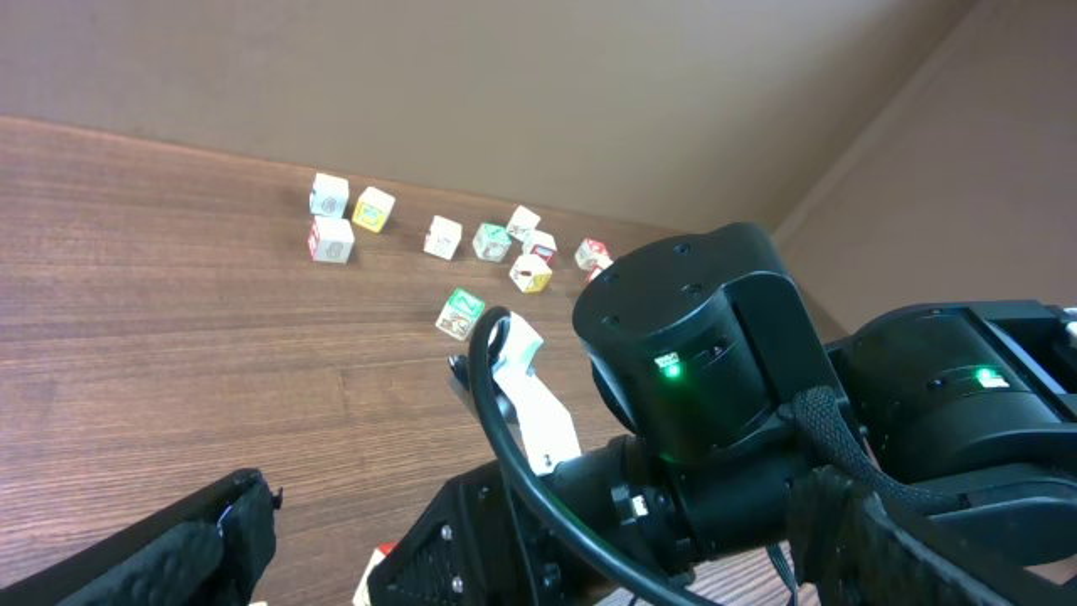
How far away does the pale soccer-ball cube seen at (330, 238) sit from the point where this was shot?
0.47 m.

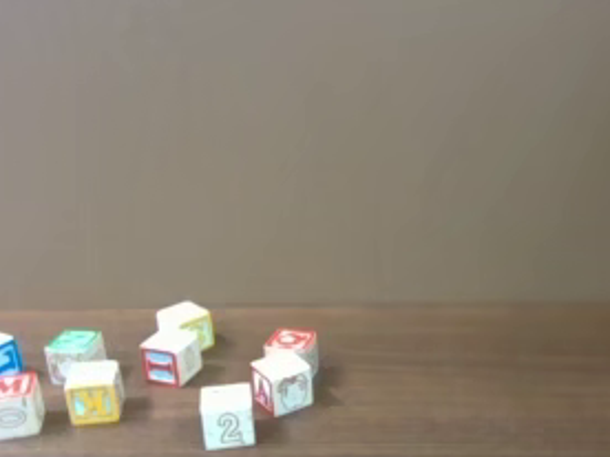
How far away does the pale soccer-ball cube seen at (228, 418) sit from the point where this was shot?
0.43 m.

